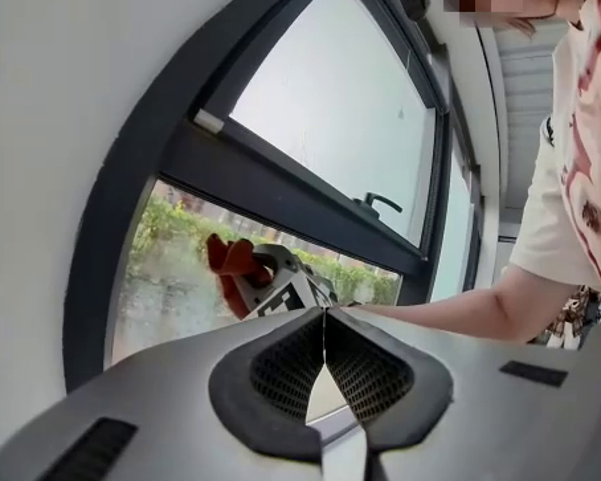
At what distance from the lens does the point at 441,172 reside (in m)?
0.712

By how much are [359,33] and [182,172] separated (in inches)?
26.29

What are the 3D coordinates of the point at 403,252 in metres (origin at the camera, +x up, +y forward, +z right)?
(-0.045, 0.588, 0.322)

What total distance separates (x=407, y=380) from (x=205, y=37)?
1.021 ft

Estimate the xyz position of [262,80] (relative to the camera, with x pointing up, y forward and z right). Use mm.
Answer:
(287, 293, -76)

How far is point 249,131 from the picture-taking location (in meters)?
0.241

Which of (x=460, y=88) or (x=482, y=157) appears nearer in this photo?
(x=460, y=88)

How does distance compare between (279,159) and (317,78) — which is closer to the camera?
(279,159)

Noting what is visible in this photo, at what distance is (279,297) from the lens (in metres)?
0.212

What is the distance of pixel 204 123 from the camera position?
0.197 meters

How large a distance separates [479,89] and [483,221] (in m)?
2.046

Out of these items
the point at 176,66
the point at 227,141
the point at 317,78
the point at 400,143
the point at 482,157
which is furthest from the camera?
the point at 482,157

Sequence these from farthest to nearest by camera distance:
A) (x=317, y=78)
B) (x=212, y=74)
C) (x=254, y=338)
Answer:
(x=317, y=78)
(x=212, y=74)
(x=254, y=338)

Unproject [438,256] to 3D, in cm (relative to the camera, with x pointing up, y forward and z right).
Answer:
(-8.0, 69.8, 54.8)

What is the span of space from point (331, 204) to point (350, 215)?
0.060 m

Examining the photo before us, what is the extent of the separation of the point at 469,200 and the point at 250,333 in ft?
8.277

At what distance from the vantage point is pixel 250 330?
87 mm

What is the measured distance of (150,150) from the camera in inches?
5.80

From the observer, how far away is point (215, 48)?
6.00 inches

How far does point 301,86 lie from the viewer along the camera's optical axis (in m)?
0.340

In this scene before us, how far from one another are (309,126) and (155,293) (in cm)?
41.9

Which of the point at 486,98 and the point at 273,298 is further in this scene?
the point at 486,98

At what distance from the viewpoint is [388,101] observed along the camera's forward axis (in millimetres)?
536
